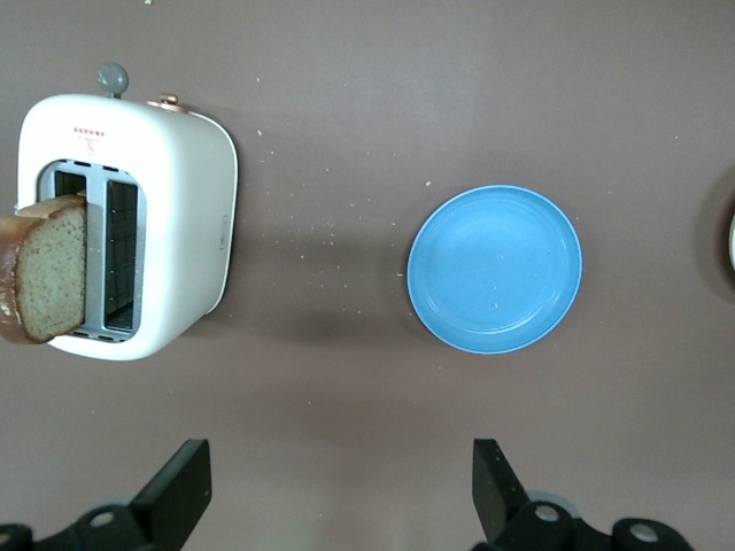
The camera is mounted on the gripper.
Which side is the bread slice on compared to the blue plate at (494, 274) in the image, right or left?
Left

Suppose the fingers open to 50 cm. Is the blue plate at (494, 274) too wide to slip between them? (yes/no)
No

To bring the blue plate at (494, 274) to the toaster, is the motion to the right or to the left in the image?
Left

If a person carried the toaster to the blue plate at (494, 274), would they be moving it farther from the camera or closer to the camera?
Farther

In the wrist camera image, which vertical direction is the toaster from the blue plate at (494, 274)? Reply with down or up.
Up

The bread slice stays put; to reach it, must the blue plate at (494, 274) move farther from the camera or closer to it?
Closer

